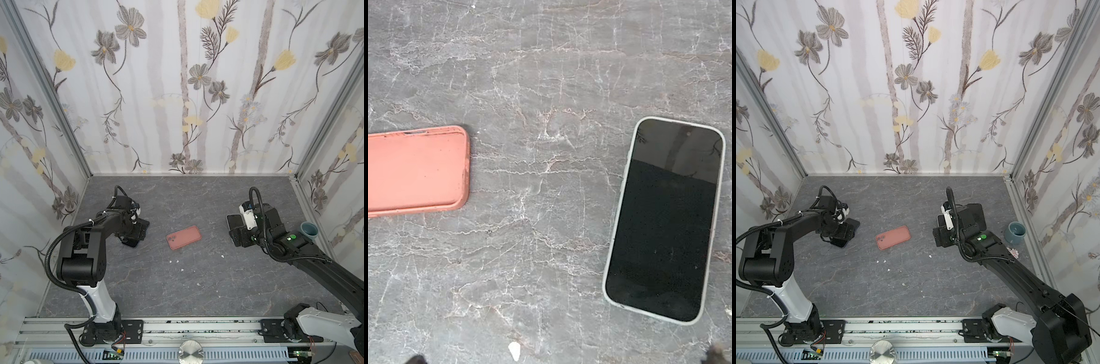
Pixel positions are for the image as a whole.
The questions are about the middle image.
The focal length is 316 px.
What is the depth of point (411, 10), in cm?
35.0
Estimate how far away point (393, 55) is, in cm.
33.5
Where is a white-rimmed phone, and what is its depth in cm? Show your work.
Pixel: (665, 217)
Edges: (649, 315), (683, 121)
Apparent size = sqrt((683 - 649)^2 + (315 - 121)^2) = 197 px
Real size: about 15.0 cm
Distance = focal length * real size / apparent size = 316 * 15.0 / 197 = 24.1 cm
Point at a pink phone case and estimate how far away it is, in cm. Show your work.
Pixel: (390, 174)
Edges: (384, 133), (391, 214)
Apparent size = sqrt((391 - 384)^2 + (214 - 133)^2) = 81 px
Real size: about 7.8 cm
Distance = focal length * real size / apparent size = 316 * 7.8 / 81 = 30.4 cm
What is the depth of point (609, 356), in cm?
23.5
